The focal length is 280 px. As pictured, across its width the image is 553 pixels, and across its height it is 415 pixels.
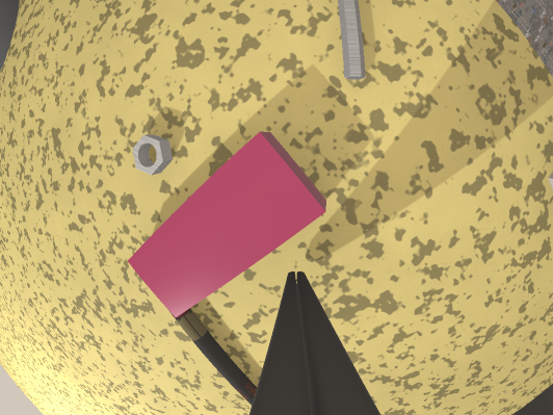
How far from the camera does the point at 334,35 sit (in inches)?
3.71

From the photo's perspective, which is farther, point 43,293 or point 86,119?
point 43,293

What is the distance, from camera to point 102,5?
10.6 centimetres

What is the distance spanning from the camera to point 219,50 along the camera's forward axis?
0.104 meters

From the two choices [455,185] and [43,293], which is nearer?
[455,185]

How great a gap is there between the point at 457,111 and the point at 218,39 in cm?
10.6

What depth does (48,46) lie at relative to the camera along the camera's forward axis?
0.119m

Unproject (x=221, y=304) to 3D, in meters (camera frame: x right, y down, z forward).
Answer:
(-0.028, 0.050, 0.135)

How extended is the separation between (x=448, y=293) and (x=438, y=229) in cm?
3.5

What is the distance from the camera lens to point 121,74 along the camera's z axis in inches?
4.51

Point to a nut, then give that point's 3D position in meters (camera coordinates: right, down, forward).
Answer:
[145,157], at (-0.062, -0.023, 0.119)

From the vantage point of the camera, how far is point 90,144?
0.128 m

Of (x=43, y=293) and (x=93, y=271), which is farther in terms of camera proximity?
(x=43, y=293)

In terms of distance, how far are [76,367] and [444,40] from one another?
38.2cm

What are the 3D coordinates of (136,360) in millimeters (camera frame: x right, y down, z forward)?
(-104, 115, 167)

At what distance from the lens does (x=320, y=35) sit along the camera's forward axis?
9.5cm

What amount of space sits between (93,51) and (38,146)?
0.079 metres

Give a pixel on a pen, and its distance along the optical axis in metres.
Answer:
(216,354), 0.135 metres

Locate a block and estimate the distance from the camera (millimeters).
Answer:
(228, 225), 103 millimeters

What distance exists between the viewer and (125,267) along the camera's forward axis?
0.143 metres
